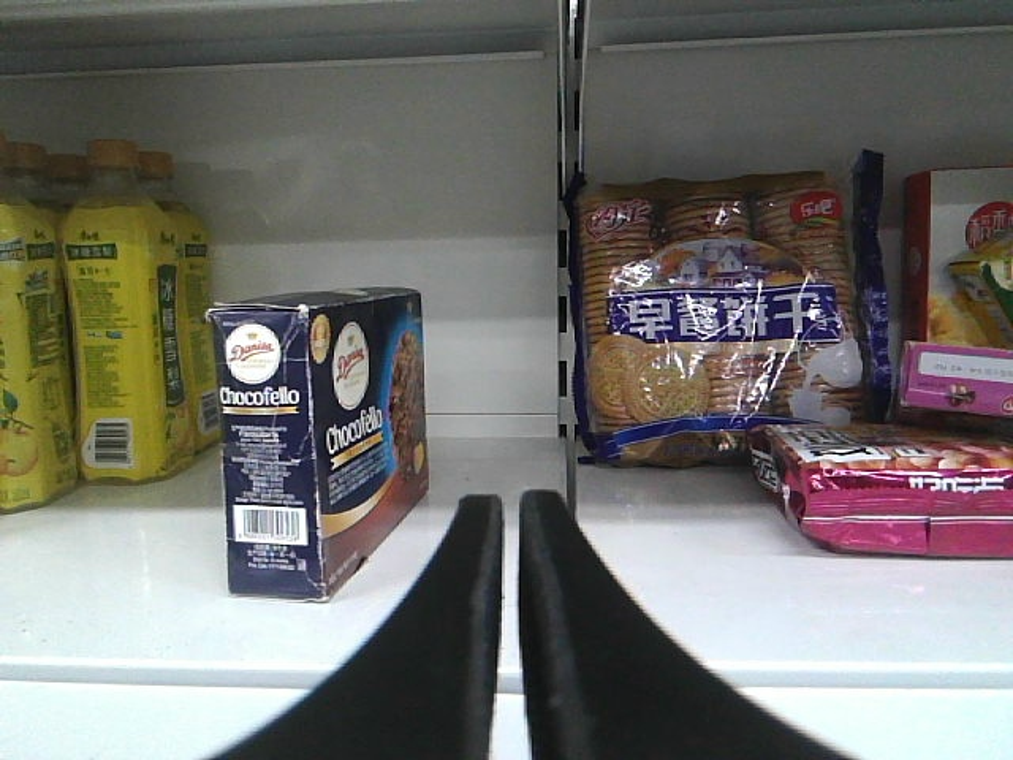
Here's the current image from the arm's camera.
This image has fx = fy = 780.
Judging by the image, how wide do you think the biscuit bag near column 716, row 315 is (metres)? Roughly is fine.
I'd say 0.17 metres.
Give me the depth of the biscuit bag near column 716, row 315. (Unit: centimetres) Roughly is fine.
I'd estimate 49 centimetres.
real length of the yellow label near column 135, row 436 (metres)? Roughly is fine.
About 0.17 metres, I think.
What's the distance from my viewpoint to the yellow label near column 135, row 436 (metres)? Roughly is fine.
Depth: 0.49 metres.
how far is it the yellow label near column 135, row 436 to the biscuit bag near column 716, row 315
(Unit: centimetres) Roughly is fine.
Looks like 37 centimetres.
